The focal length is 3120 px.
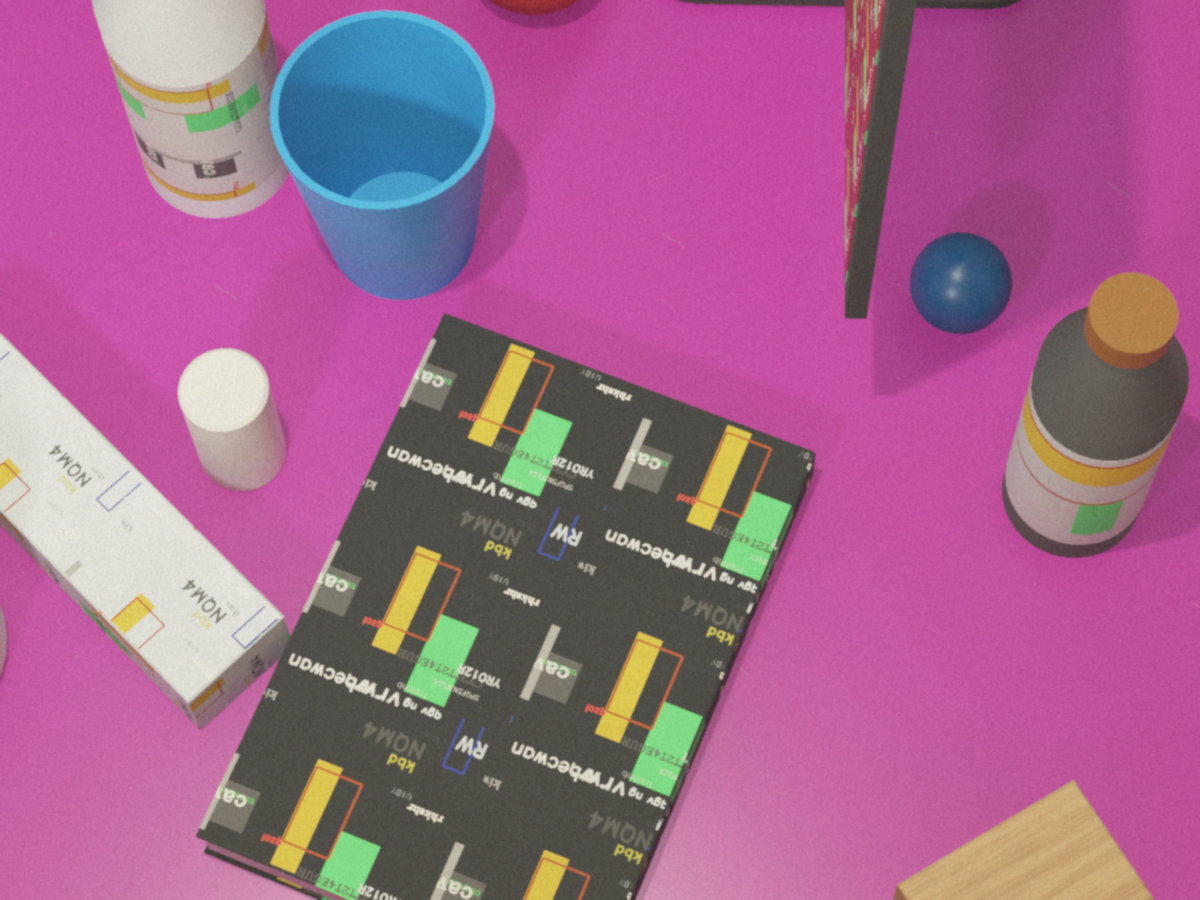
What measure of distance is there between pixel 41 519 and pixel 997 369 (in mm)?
373

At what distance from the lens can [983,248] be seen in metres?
1.20

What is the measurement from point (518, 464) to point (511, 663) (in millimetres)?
79

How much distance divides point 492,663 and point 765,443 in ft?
0.44

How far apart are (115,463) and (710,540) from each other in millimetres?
226

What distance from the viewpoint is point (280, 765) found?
114.2 centimetres

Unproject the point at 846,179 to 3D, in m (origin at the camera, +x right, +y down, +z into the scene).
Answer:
(0.089, -0.098, 1.129)

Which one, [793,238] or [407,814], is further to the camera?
[793,238]

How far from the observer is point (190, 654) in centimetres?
114.6

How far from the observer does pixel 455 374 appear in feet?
3.94

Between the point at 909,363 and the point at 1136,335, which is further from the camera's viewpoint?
the point at 909,363

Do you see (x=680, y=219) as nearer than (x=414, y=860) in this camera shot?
No

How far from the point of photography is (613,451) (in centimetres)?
118.7

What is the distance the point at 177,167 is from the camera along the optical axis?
1.22m

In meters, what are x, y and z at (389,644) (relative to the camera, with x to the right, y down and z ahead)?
(-0.078, 0.072, 1.159)

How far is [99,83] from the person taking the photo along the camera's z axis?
127.6 centimetres

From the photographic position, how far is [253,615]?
3.776 ft

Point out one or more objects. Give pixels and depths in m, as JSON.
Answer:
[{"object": "bottle", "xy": [1097, 419], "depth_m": 1.079}, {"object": "cylinder", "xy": [232, 419], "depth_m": 1.150}]
